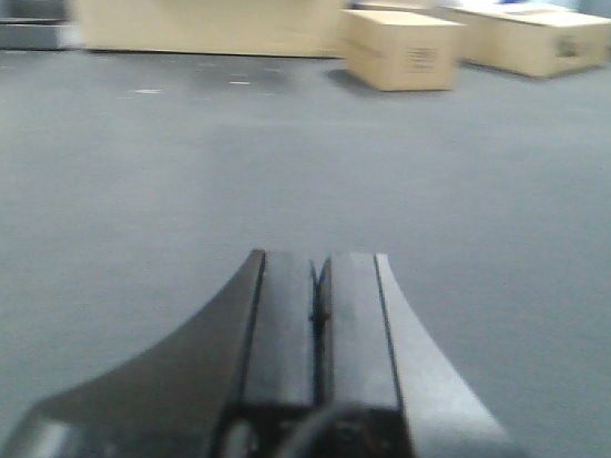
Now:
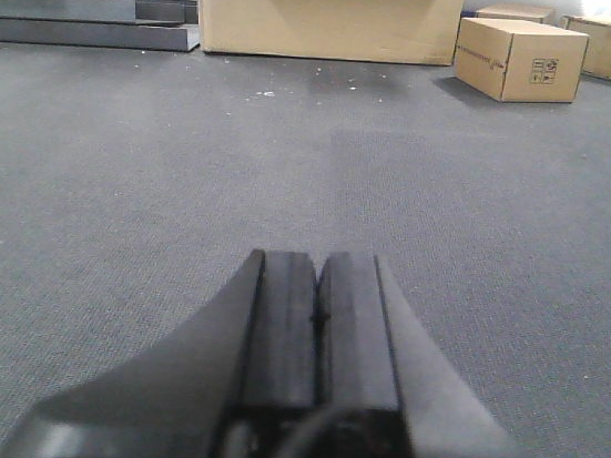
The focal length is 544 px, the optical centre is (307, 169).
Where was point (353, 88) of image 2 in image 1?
[237, 82]
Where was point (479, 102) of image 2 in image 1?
[364, 92]
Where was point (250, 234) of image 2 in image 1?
[108, 241]
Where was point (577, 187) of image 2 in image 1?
[449, 170]
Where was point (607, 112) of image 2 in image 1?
[482, 97]
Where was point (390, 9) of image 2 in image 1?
[276, 2]
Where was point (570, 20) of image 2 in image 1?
[449, 11]
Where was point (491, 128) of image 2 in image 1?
[374, 117]
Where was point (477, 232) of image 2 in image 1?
[350, 220]
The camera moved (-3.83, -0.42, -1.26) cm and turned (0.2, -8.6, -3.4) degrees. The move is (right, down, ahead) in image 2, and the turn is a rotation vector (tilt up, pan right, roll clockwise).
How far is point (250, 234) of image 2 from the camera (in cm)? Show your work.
Match in image 1: (108, 241)
Lens distortion: small
Without the rotation = (108, 241) rotated by (-0.2, 8.6, 3.4) degrees = (193, 231)
Shift in x = 193 − 250 = -57 px
Pixels from centre = 193 − 307 = -114 px
Depth = (focal length × move right − pixels from centre × move ahead) ÷ shift = (544 × (-3.83) − (-114) × (-1.26)) ÷ (-57) = (-2083.52 − 143.64) ÷ (-57) = -2227.16 ÷ (-57) = 39.1 cm
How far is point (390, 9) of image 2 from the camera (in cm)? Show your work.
Match in image 1: (276, 2)
Lens distortion: small
Without the rotation = (276, 2) rotated by (-0.2, 8.6, 3.4) degrees = (368, 4)
Shift in x = 368 − 390 = -22 px
Pixels from centre = 368 − 307 = 61 px
Depth = (focal length × move right − pixels from centre × move ahead) ÷ shift = (544 × (-3.83) − 61 × (-1.26)) ÷ (-22) = (-2083.52 − (-76.86)) ÷ (-22) = -2006.66 ÷ (-22) = 91.2 cm
